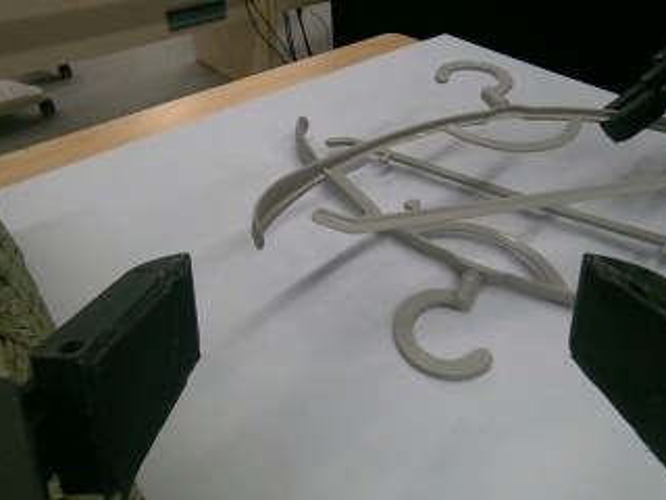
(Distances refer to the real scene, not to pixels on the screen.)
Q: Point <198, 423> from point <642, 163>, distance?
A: Around 0.448 meters, point to point.
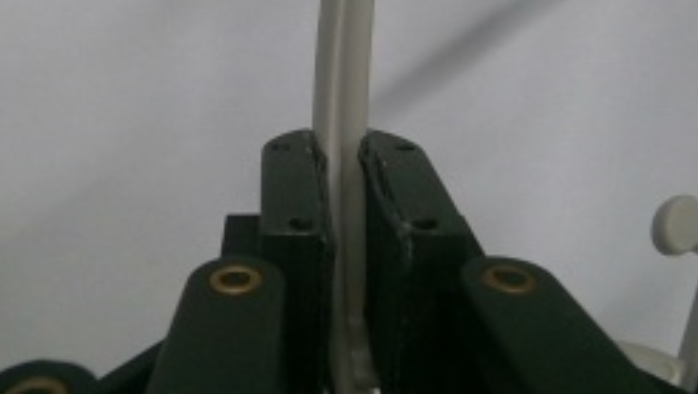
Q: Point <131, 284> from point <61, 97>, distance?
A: Around 0.062 meters, point to point.
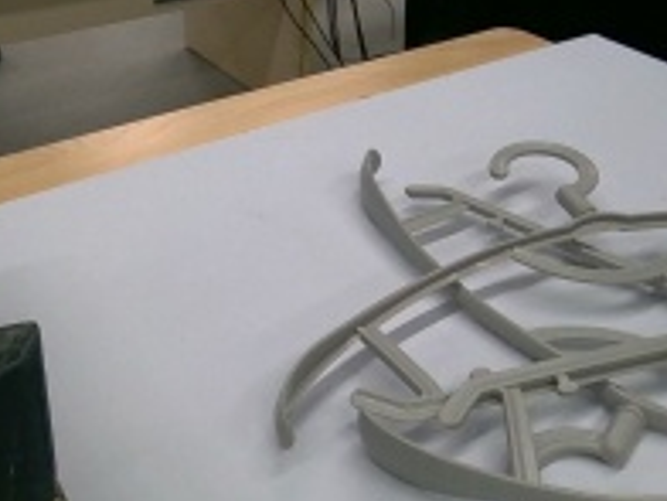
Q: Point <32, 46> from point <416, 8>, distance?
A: Around 1.207 meters, point to point.
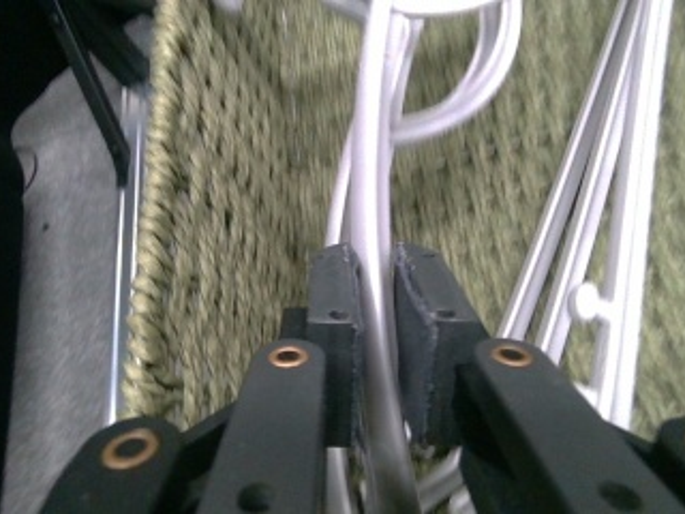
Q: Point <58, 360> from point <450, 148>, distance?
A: Around 1.002 meters, point to point.
